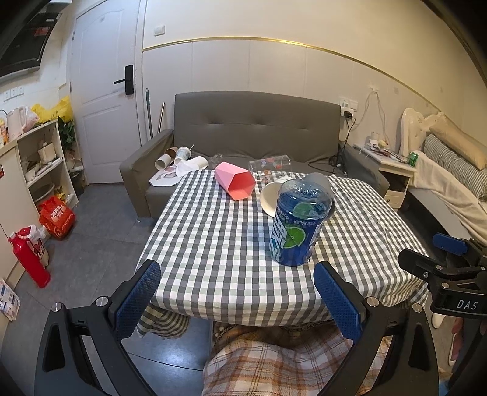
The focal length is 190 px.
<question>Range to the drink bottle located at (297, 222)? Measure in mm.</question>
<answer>approx. 212 mm</answer>
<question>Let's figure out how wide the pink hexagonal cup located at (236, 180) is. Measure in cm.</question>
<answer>approx. 6.0 cm</answer>
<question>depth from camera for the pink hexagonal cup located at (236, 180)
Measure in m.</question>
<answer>approx. 0.376 m</answer>
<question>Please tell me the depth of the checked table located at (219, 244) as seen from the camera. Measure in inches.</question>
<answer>approx. 11.4 in</answer>
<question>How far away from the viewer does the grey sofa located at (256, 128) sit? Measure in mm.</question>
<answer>approx. 1129 mm</answer>
